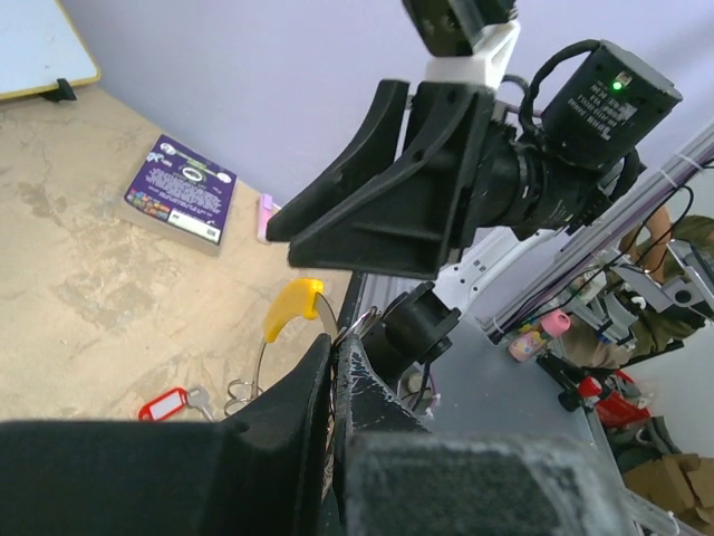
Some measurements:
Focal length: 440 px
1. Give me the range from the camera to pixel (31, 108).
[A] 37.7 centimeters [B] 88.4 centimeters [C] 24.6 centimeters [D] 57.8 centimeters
D
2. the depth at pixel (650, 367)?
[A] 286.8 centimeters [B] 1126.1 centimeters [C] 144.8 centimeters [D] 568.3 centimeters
A
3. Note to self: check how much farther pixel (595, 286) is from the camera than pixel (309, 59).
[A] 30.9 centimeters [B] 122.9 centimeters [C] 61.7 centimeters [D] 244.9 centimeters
C
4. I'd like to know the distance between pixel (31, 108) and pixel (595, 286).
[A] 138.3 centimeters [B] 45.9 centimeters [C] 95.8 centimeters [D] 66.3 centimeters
A
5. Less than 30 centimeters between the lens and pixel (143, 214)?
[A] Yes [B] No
B
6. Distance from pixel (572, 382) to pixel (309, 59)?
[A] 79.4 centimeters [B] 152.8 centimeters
A
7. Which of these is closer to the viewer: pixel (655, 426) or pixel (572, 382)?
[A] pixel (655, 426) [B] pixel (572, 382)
B
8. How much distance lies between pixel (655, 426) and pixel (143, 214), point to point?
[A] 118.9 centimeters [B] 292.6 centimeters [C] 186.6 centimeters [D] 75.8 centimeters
B
